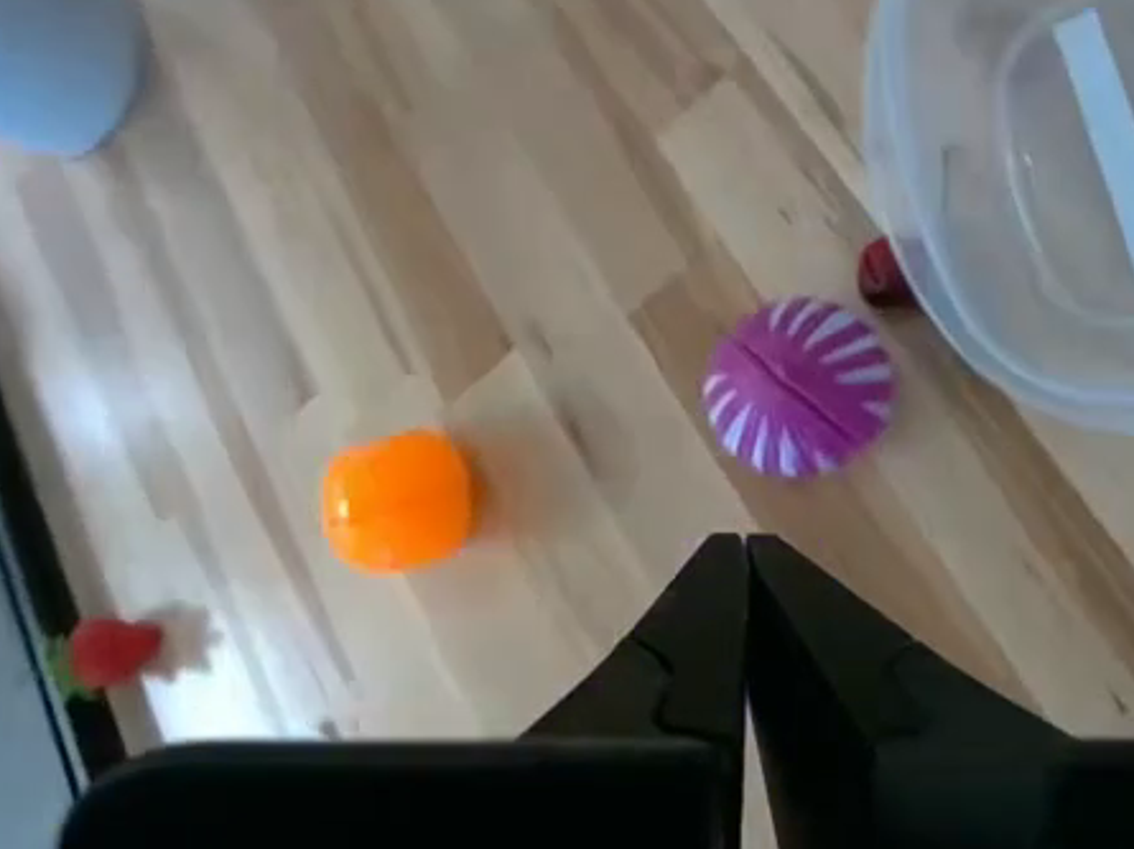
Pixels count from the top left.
<question>Packing a shelf left to right in the order shown in the photo, does the orange toy fruit @ (401, 478) go in after or before the magenta striped ball?</question>
<answer>before</answer>
<question>Always grabbing the leftmost remaining item in view, which of the orange toy fruit @ (401, 478) or the magenta striped ball gets picked second?</question>
<answer>the magenta striped ball</answer>
<question>Where should a highlight box go to cover the red fruit @ (110, 643), right or left?</question>
<answer>left</answer>
<question>If the camera pans right, does the red fruit @ (110, 643) leave the frame earlier or later than whatever is at the centre right now?</question>
<answer>earlier</answer>
